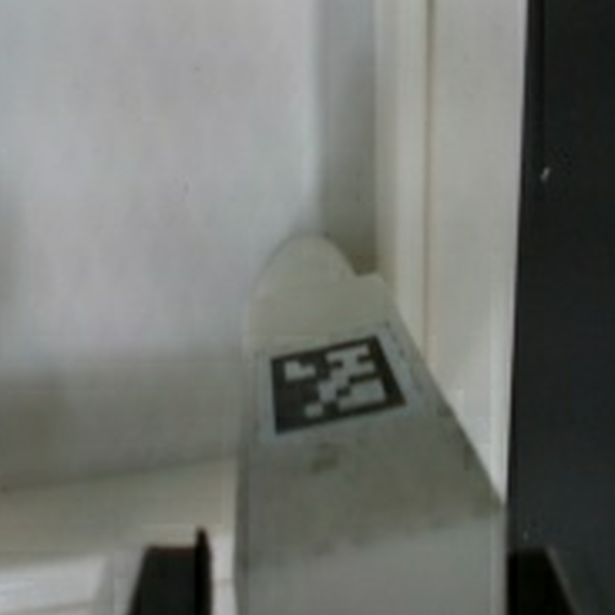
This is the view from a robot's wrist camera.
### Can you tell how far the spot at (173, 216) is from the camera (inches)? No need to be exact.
6

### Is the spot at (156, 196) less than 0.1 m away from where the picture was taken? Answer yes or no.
No.

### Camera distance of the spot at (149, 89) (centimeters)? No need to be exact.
14

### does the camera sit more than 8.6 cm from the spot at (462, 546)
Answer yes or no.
No.

